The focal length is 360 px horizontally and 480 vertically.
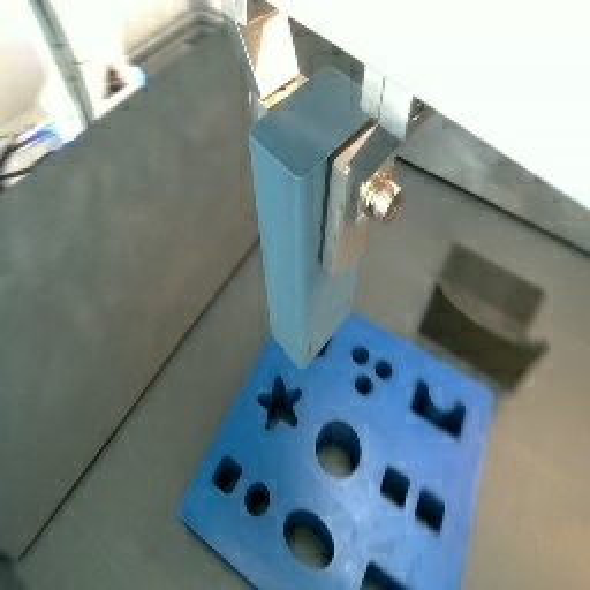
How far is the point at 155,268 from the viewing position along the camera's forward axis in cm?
42.6

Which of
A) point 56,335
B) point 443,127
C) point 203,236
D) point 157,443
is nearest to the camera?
point 56,335

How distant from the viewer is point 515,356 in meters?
0.387

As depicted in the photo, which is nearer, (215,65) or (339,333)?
(339,333)

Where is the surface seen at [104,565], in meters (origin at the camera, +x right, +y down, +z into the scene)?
(-0.173, 0.190, 0.336)

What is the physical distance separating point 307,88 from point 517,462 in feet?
1.276

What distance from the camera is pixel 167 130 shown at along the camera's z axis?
43.8 centimetres

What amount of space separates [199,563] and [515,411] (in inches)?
14.13

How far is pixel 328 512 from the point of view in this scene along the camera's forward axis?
311 millimetres

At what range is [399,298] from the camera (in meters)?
0.481

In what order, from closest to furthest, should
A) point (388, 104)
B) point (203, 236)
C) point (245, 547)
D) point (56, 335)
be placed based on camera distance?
1. point (388, 104)
2. point (245, 547)
3. point (56, 335)
4. point (203, 236)

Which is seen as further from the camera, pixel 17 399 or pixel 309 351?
pixel 17 399

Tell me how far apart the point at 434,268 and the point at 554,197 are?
0.653ft

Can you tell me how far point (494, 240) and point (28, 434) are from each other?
0.604 m

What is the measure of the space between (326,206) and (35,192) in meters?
0.343

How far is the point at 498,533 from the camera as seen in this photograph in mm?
347

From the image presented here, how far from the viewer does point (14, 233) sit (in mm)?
337

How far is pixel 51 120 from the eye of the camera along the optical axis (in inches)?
22.17

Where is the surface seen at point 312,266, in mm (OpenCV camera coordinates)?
(10, -10, 148)

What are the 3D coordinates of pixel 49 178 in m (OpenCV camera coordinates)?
(-0.237, -0.089, 0.355)

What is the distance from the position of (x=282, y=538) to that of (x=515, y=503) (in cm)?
23.9

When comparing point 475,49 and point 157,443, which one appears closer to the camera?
point 475,49

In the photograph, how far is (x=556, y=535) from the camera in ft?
1.132
